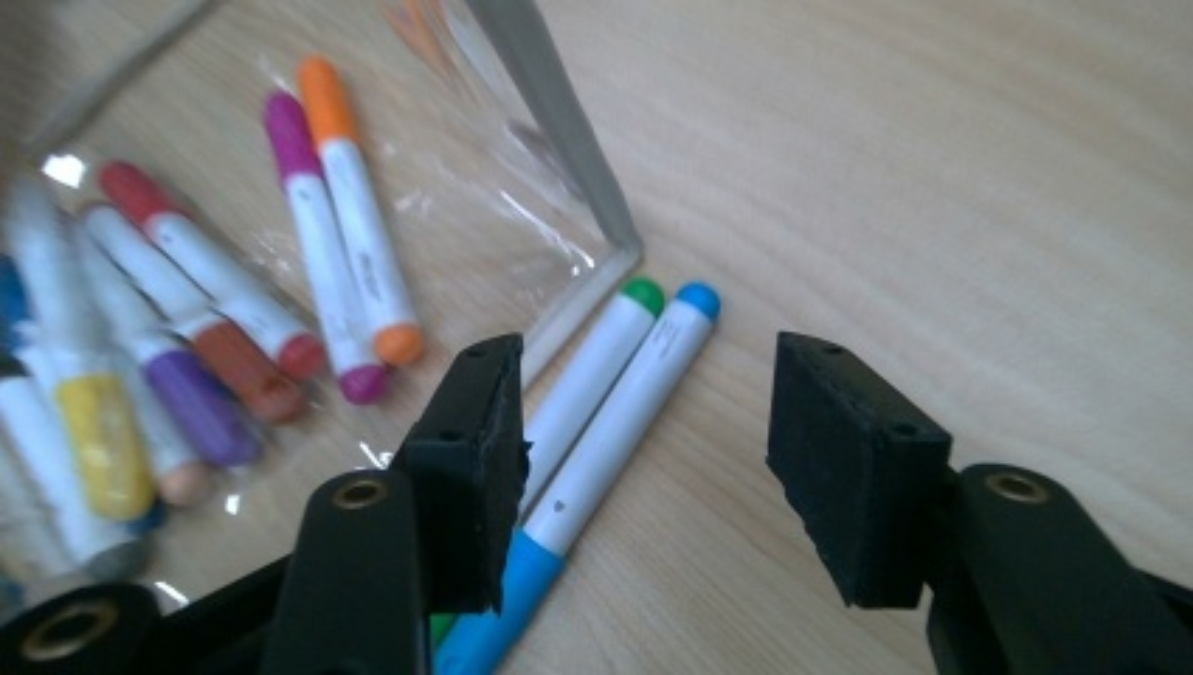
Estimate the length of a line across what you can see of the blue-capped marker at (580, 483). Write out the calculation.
True size ≈ 1.4 cm
Opposite edges: (560, 470), (600, 497)
Size in pixels = √((600 - 560)² + (497 - 470)²) = 48 px
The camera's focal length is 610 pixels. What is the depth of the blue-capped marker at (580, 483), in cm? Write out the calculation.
Depth = focal length · true size / size in pixels = 610 · 1.4 / 48 = 17.8 cm
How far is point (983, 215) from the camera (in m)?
0.19
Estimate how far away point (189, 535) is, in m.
0.20
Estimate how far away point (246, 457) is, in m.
0.21
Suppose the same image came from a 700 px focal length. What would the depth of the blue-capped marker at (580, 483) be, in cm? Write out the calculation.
Depth = focal length · true size / size in pixels = 700 · 1.4 / 48 = 20.4 cm
